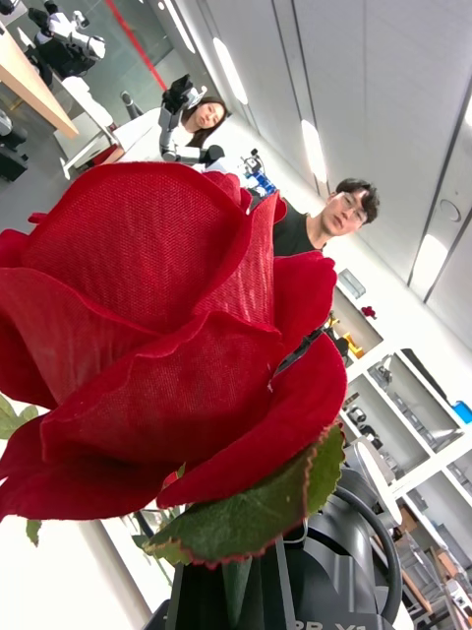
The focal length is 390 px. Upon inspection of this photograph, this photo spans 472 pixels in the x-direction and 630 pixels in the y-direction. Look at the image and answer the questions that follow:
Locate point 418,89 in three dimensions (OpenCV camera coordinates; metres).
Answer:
(1.514, -1.857, 3.129)

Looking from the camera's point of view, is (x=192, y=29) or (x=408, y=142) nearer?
(x=408, y=142)

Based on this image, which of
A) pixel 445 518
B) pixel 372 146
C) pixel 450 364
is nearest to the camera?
pixel 372 146

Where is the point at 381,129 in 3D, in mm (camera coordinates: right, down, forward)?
(1499, -1894, 3897)

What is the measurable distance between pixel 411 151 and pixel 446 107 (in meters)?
0.713

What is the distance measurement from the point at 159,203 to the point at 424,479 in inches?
230.09

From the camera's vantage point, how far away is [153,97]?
19.219 ft

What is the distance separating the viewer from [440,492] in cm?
486.0

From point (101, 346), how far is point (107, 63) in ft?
21.864

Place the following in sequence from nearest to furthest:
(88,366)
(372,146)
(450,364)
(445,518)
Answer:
(88,366), (372,146), (445,518), (450,364)

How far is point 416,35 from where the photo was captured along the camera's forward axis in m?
2.820

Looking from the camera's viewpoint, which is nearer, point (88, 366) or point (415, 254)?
point (88, 366)

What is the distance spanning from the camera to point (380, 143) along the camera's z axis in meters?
4.061

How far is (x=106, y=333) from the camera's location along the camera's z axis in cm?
8.8

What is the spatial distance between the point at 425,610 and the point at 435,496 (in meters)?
2.728

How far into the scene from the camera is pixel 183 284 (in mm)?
93

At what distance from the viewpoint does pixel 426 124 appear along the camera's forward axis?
332.9 centimetres

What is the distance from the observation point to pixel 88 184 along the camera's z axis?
3.51 inches

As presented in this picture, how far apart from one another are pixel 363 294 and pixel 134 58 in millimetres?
4897

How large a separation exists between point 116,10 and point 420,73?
178.96 inches

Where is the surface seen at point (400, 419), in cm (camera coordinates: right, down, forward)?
(228.2, 143.2, 524.9)

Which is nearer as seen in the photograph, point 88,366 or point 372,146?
point 88,366

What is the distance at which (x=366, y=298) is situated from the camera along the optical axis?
5.887 meters
